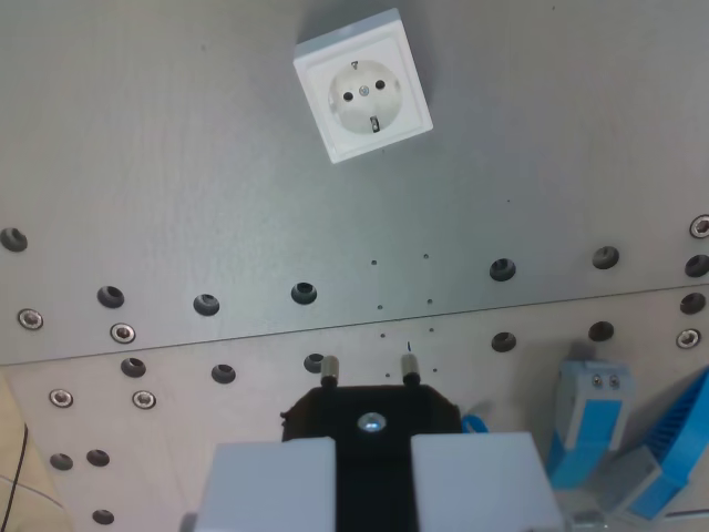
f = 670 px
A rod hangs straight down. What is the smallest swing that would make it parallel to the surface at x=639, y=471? 4 deg
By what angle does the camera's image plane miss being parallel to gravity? 63 deg
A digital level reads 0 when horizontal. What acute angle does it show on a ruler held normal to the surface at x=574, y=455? 72 deg
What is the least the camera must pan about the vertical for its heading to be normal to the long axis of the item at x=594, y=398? 85 deg
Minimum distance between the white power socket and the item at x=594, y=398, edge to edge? 21.6 centimeters
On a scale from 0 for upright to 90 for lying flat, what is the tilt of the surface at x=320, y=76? 88 deg
